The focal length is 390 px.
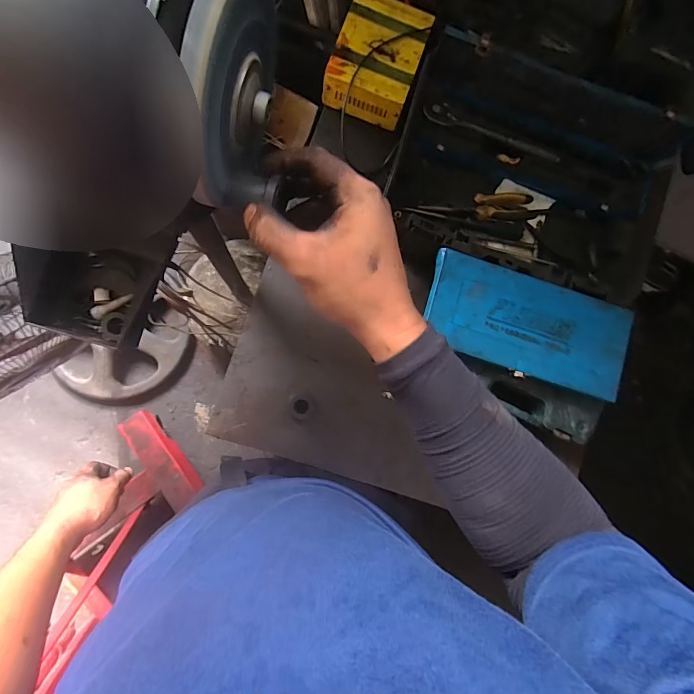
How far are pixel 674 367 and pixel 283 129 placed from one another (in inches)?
72.19

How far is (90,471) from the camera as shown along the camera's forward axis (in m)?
0.58

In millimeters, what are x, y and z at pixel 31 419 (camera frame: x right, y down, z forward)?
(-1053, 241, 1290)

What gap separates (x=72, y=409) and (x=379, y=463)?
1185mm

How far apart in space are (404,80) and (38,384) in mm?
1398

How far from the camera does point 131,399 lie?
1.34 m

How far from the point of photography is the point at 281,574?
27.9 cm

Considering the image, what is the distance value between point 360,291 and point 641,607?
0.24 metres

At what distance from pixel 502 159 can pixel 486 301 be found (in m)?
0.26

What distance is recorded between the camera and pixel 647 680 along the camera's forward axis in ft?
0.63

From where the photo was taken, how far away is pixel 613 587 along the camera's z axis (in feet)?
0.79

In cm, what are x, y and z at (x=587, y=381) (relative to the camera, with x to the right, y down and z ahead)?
(36.7, 5.2, 61.4)

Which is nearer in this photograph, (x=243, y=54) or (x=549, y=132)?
(x=243, y=54)

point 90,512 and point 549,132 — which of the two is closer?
point 90,512

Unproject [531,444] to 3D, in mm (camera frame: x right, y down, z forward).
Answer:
(146, 77, 317)

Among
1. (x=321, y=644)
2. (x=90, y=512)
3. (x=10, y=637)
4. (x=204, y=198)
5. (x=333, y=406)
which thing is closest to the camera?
(x=321, y=644)

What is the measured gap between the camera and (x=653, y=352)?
1.78 meters

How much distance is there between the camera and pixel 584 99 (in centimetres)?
65.0

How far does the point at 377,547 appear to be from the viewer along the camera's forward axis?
1.042 feet

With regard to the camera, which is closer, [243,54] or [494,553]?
[243,54]

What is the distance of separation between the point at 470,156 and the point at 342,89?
24.4 cm

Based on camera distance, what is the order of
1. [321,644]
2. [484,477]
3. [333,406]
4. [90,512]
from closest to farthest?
[321,644], [484,477], [90,512], [333,406]

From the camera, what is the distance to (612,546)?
0.909 ft
